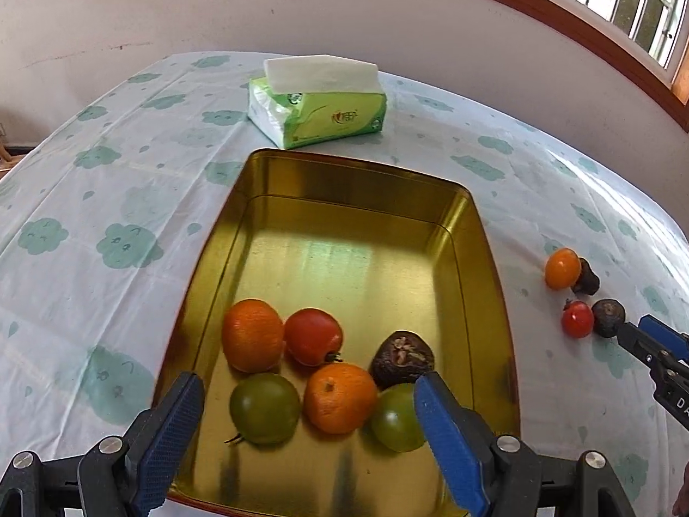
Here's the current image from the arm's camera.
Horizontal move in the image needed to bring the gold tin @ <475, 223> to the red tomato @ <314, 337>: left.
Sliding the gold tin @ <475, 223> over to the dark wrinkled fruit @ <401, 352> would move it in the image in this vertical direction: down.
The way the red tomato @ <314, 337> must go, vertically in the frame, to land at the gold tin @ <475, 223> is up.
